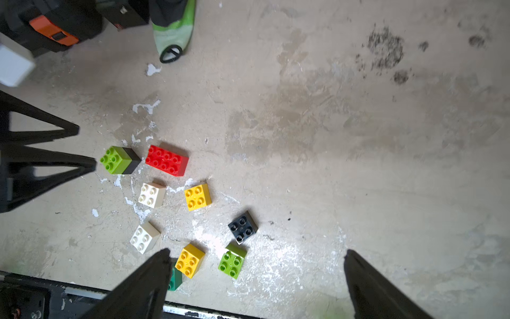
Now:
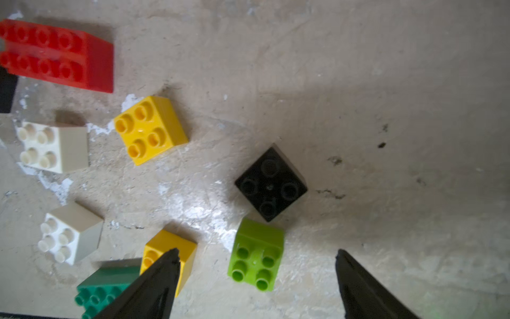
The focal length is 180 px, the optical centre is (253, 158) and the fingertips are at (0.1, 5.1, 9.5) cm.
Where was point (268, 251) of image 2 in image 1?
[237, 258]
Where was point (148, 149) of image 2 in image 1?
[195, 205]
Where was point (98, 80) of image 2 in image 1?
[180, 172]
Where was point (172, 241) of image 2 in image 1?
[194, 250]
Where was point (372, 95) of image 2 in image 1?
[286, 198]
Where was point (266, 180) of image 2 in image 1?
[240, 226]
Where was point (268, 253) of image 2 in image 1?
[237, 258]
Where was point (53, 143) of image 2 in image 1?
[154, 194]
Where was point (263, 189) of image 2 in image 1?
[238, 230]
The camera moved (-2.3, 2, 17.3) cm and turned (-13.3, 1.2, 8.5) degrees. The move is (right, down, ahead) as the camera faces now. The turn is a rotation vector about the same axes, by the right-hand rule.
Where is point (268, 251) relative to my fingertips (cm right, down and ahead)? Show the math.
Same point in image 1: (237, 258)
Lens distortion: small, but non-square pixels can throw off triangulation
Depth ≈ 11.2 cm
Right of the camera ≈ 1.0 cm
Down from the camera ≈ 5.4 cm
Offset = (right, down, depth) - fingertips = (1.0, 5.4, 11.2) - (0.1, 5.1, 9.5) = (0.9, 0.3, 1.7) cm
Between the fingers? maybe
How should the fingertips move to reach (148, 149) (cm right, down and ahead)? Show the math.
Same point in image 1: (195, 205)
Lens distortion: small
Without the rotation = (195, 205) rotated by (13.3, -1.2, -8.5) degrees = (197, 170)
Parallax in x = 197 - 148 = 49 px
Pixels from centre = 197 - 253 = -56 px
Depth = (focal length × move right - pixels from centre × move ahead) / parallax = (180 × (-2.3) - (-56) × 17.3) / 49 = (-414 - (-968.8)) / 49 = 554.8 / 49 = 11.3 cm
Right of the camera = (x - centre x) × depth / focal length = (148 - 253) × 11.3 / 180 = -6.6 cm
Down from the camera = (y - centre y) × depth / focal length = (149 - 158) × 11.3 / 180 = -0.6 cm
Offset = (right, down, depth) - fingertips = (-6.6, -0.6, 11.3) - (0.1, 5.1, 9.5) = (-6.7, -5.7, 1.8) cm
Between the fingers? no
